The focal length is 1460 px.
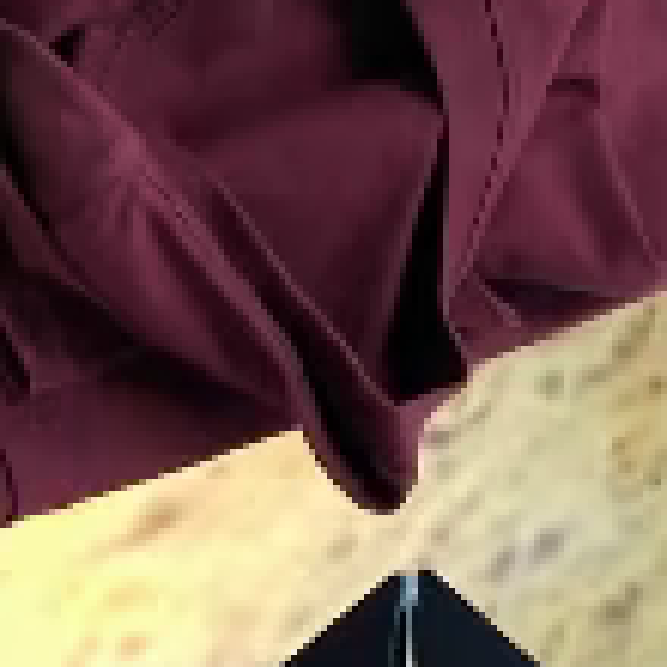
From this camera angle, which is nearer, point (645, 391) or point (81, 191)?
point (81, 191)

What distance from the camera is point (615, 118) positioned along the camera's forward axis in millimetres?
529

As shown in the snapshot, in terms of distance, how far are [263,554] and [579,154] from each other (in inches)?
7.02

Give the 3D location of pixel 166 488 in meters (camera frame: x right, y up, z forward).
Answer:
(-0.053, -0.050, 0.468)

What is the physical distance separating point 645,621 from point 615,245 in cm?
16.2

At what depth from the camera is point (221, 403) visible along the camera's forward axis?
1.536ft

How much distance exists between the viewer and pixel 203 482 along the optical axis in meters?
0.475

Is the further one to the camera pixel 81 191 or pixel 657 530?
pixel 657 530

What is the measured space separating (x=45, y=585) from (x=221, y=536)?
6.1 cm

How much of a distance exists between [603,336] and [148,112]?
0.211 meters

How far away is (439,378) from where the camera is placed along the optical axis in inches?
18.65

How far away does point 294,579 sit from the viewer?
495mm

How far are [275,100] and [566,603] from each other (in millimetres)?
232

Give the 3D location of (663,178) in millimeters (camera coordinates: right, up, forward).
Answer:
(123, 58, 539)

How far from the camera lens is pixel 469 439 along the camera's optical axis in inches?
20.80

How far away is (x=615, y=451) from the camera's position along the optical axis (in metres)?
0.565

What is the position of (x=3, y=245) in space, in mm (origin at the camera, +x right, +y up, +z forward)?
(-94, 25, 424)

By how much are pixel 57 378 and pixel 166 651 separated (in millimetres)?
100

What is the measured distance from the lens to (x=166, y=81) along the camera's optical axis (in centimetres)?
43.6

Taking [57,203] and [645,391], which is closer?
[57,203]

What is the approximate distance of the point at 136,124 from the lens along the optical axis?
0.431 metres
